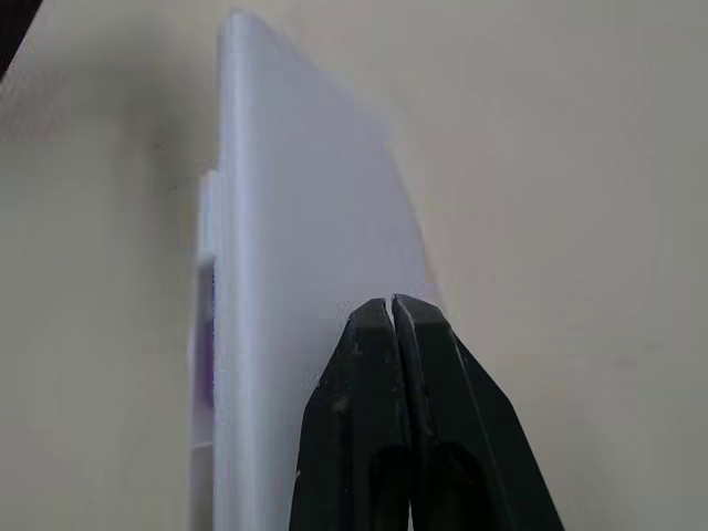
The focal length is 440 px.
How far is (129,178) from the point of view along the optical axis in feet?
0.76

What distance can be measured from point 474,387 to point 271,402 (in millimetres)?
37

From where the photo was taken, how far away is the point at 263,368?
0.08 metres

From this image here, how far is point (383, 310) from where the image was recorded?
0.08 m

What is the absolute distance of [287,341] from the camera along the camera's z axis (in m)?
0.09

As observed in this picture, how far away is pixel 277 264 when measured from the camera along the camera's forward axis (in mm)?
101

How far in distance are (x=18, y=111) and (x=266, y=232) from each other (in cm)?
26.9

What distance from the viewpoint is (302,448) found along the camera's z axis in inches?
2.39

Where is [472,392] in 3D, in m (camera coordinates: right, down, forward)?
(0.018, 0.019, 0.065)

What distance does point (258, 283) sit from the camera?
95 mm

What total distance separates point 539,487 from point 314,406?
3.2 cm

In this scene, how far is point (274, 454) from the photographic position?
0.250ft

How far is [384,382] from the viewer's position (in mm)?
66

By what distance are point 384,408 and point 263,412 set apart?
0.091 feet

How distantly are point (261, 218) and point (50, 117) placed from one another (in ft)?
0.79

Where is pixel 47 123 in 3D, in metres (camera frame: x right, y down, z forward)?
(-0.186, -0.087, 0.263)

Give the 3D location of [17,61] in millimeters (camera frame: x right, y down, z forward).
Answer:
(-233, -143, 301)
